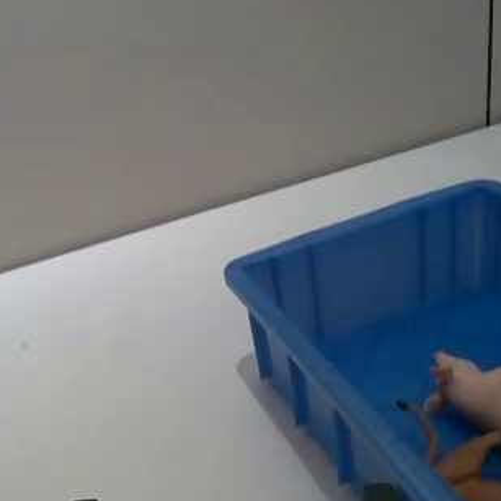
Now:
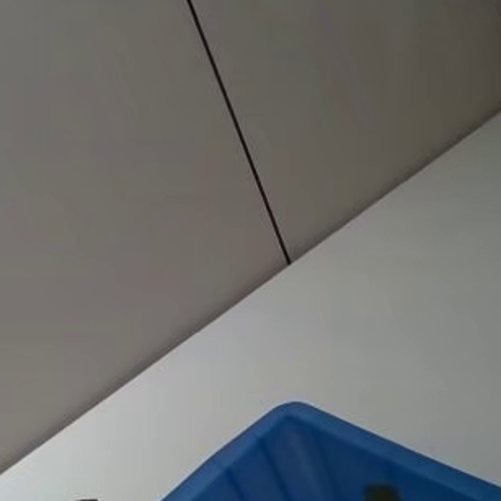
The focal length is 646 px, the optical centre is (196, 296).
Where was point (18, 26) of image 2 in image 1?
out of view
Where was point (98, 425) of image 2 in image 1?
[282, 200]
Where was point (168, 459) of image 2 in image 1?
hidden
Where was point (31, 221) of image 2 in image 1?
[285, 4]
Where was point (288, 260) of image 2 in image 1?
[488, 121]
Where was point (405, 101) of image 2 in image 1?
out of view
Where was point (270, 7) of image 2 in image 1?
out of view
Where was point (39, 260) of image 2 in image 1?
[280, 43]
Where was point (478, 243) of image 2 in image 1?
out of view
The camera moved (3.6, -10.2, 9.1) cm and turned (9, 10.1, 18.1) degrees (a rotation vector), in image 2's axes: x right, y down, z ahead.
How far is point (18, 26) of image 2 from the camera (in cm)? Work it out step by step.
In image 1: out of view, so can't triangulate
Depth by eye ≈ 47.2 cm
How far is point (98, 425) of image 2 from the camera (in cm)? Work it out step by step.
In image 1: (282, 200)
Lens distortion: small
Without the rotation = (282, 200) rotated by (-9, -10.1, -18.1) degrees = (151, 297)
Disparity in y = 297 − 425 = -128 px
Pixels from centre = 297 − 296 = 1 px
Depth = (focal length × move down − pixels from centre × move ahead) / disparity = (646 × (-10.2) − 1 × 9.1) / (-128) = (-6589.2 − 9.1) / (-128) = -6598.3 / (-128) = 51.5 cm
